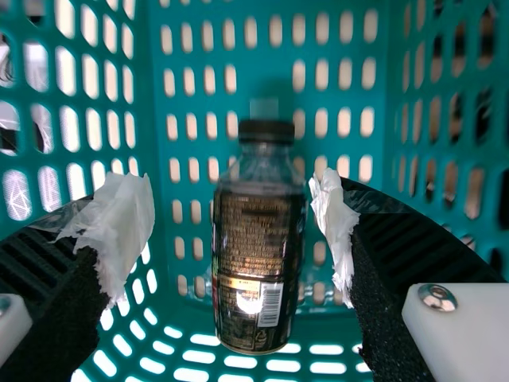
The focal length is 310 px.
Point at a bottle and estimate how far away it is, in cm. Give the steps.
Position in the image: (260, 204)
Opposite edges: (251, 353), (265, 120)
Size in the image = √((265 - 251)² + (353 - 120)²) = 233 px
True size ≈ 16.4 cm
Distance from the camera = focal length × true size / size in the image = 310 × 16.4 / 233 = 21.8 cm
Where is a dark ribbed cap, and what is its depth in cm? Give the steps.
Position in the image: (253, 130)
Opposite edges: (238, 130), (293, 132)
Size in the image = √((293 - 238)² + (132 - 130)²) = 55 px
True size ≈ 3.9 cm
Distance from the camera = focal length × true size / size in the image = 310 × 3.9 / 55 = 22.0 cm
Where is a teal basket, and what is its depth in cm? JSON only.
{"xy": [145, 87], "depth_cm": 25.7}
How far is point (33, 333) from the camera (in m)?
0.066
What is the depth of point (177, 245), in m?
0.294
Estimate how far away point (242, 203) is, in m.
0.205
